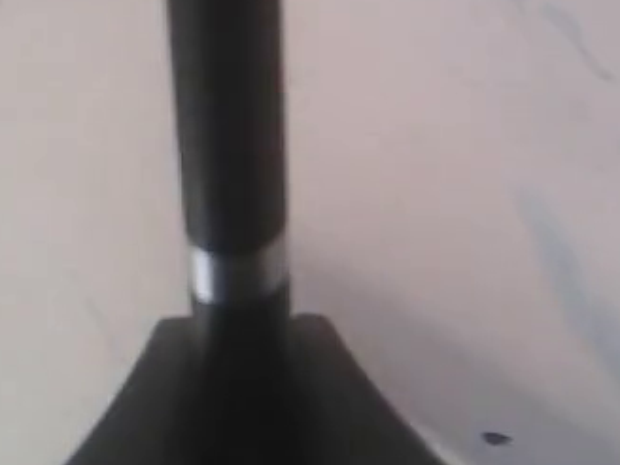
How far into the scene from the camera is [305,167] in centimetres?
24.6

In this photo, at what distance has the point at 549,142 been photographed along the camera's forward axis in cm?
19.3

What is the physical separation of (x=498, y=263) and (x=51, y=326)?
0.744 ft

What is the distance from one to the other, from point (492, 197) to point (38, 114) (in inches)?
8.08

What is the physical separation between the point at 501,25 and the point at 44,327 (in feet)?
0.843

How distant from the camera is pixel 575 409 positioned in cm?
20.5

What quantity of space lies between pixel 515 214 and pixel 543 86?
29 millimetres

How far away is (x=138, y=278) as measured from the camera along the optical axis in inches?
12.63

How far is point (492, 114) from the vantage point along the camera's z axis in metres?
0.200

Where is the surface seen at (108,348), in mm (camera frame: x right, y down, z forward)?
(-75, 43, 347)

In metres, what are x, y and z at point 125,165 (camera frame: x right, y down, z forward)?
(-0.062, -0.023, 0.311)

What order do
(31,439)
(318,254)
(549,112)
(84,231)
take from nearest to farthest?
1. (549,112)
2. (318,254)
3. (84,231)
4. (31,439)

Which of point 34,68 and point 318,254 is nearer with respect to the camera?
point 318,254

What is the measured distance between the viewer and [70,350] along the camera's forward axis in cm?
37.1

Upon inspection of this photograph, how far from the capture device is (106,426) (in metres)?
0.094

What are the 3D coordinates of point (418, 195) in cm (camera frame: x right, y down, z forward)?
(2.5, -0.9, 22.1)

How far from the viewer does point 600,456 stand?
203mm

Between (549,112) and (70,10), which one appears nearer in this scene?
(549,112)

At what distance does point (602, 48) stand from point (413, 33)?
0.045m

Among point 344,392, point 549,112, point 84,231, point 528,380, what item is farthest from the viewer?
point 84,231

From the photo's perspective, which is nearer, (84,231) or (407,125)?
(407,125)

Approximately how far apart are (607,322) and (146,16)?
16.3 centimetres

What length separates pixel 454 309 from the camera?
8.71 inches
